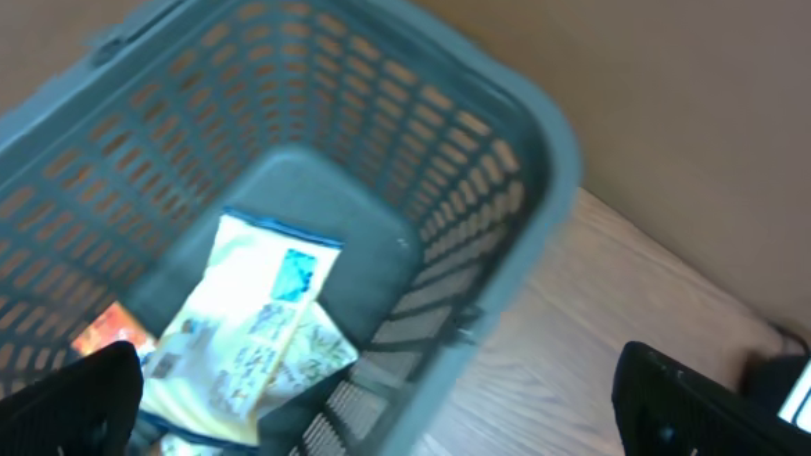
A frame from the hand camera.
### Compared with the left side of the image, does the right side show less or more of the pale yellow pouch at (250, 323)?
Less.

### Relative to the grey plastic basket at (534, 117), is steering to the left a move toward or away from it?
Away from.

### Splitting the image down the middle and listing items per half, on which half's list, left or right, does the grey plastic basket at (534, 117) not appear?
Left.

